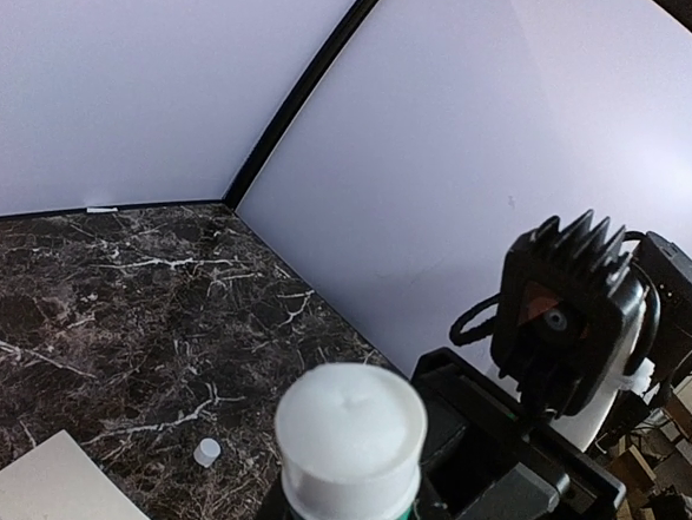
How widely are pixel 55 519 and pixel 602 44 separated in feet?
3.448

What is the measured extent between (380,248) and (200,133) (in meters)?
0.432

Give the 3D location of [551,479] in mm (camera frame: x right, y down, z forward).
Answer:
(67, 71, 107)

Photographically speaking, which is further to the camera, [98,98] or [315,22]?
[315,22]

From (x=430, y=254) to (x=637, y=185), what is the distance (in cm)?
44.2

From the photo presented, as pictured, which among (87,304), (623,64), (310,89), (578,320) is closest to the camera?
(578,320)

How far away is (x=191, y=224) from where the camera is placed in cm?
74.1

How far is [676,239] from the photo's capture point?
1.960 ft

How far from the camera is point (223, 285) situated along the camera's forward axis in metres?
0.658

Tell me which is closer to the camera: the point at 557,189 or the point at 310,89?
the point at 557,189

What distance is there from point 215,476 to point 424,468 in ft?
1.116

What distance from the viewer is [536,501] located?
0.099m

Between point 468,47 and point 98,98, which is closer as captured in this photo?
point 98,98

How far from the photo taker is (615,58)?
597mm

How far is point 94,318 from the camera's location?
430 millimetres

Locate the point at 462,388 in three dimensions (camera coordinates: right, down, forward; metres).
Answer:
(0.045, 0.049, 0.145)

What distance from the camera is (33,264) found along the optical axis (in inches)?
16.39

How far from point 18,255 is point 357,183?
0.651 m

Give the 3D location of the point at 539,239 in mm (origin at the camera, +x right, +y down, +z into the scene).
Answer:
(47, -5, 90)

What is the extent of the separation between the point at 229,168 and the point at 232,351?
489mm

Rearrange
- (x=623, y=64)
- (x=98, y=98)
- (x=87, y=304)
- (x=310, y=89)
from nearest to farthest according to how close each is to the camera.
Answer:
(x=87, y=304)
(x=98, y=98)
(x=623, y=64)
(x=310, y=89)

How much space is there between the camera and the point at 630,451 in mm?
2679

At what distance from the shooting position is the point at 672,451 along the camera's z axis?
295.5 cm
